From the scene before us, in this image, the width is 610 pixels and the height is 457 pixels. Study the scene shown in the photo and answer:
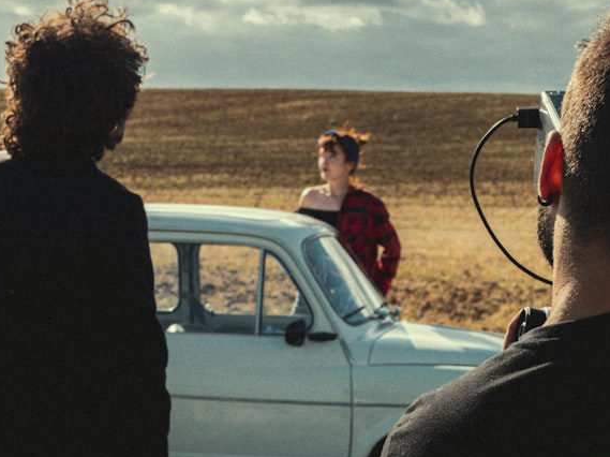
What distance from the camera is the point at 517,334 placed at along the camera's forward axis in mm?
1550

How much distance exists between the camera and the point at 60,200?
2.94 metres

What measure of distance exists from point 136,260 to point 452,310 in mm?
14632

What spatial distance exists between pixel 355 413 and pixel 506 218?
2765 centimetres

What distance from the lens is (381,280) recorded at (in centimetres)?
709

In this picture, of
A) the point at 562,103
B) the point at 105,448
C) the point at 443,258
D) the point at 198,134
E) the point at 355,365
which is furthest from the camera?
the point at 198,134

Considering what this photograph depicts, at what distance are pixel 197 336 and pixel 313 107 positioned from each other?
57284 mm

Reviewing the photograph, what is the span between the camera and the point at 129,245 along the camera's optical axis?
292 centimetres

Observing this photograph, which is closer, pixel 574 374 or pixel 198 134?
pixel 574 374

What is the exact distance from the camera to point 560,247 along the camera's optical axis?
1.32 metres

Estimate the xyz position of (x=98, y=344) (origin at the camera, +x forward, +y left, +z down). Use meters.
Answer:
(2.91, 0.52, 0.29)

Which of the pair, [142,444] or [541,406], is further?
[142,444]

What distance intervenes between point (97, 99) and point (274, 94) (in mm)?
66036

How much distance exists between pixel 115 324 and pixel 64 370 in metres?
0.17

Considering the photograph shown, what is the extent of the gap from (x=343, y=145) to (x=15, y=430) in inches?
185

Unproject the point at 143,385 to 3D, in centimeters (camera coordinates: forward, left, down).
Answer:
(293, 41, 40)

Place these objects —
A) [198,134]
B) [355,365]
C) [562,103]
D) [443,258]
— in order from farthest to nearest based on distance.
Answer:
[198,134] > [443,258] > [355,365] > [562,103]

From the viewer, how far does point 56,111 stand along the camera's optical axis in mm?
3013

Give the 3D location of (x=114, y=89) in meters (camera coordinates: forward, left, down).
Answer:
(3.14, 0.51, -0.37)

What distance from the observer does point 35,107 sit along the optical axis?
3024mm

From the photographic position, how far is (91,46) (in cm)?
312

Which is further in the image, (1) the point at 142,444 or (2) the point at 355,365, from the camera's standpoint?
(2) the point at 355,365

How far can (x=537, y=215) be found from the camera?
4.86 ft
